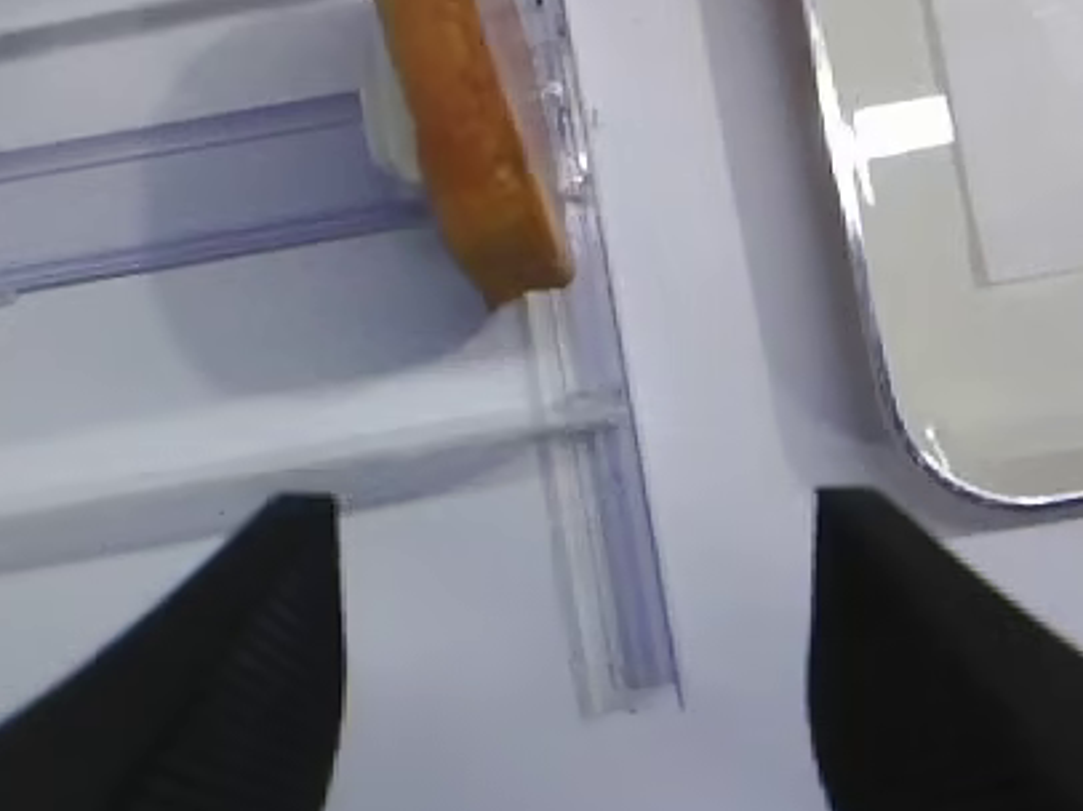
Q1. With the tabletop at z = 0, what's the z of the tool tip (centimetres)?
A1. 19.1 centimeters

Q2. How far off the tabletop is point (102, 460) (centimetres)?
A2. 0.0 centimeters

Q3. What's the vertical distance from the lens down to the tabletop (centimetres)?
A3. 31.4 centimeters

